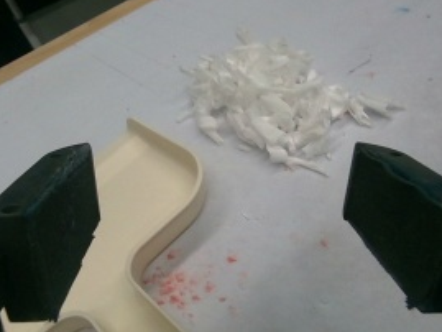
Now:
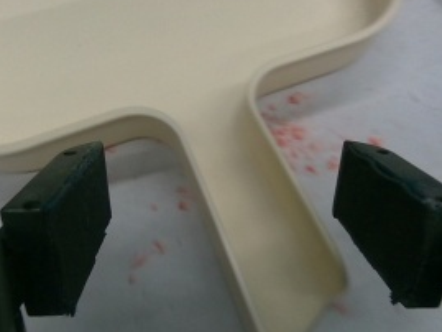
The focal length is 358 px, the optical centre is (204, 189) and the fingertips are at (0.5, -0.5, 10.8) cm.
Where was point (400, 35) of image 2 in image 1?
[224, 182]
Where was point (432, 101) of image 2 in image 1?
[258, 214]
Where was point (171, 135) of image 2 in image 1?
[88, 323]
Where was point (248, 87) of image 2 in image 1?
[127, 271]
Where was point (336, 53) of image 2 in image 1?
[186, 211]
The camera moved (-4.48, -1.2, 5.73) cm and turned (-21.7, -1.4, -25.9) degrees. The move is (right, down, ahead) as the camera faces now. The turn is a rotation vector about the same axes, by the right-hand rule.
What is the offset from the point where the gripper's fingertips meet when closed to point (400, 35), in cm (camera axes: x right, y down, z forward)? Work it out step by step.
Same point in image 1: (224, 182)
Lens distortion: small
Corrected for the turn = (224, 182) rotated by (21.7, 1.4, 25.9) degrees = (268, 56)
Parallax in x = 268 − 400 = -132 px
Pixels from centre = 268 − 204 = 64 px
Depth = (focal length × move right − pixels from centre × move ahead) / parallax = (358 × (-4.48) − 64 × 5.73) / (-132) = (-1603.84 − 366.72) / (-132) = -1970.56 / (-132) = 14.9 cm
Right of the camera ≈ 8.3 cm
Down from the camera ≈ -6.5 cm
Offset = (right, down, depth) − fingertips = (8.3, -6.5, 14.9) − (0.5, -0.5, 10.8) = (7.8, -6.0, 4.1) cm
Between the fingers? no
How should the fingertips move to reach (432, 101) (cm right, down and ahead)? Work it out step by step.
Same point in image 1: (258, 214)
Lens distortion: small
Corrected for the turn = (258, 214) rotated by (21.7, 1.4, 25.9) degrees = (283, 104)
Parallax in x = 283 − 432 = -149 px
Pixels from centre = 283 − 204 = 79 px
Depth = (focal length × move right − pixels from centre × move ahead) / parallax = (358 × (-4.48) − 79 × 5.73) / (-149) = (-1603.84 − 452.67) / (-149) = -2056.51 / (-149) = 13.8 cm
Right of the camera = (x − centre x) × depth / focal length = (432 − 204) × 13.8 / 358 = 8.8 cm
Down from the camera = (y − centre y) × depth / focal length = (101 − 189) × 13.8 / 358 = -3.4 cm
Offset = (right, down, depth) − fingertips = (8.8, -3.4, 13.8) − (0.5, -0.5, 10.8) = (8.3, -2.9, 3.0) cm
Between the fingers? no
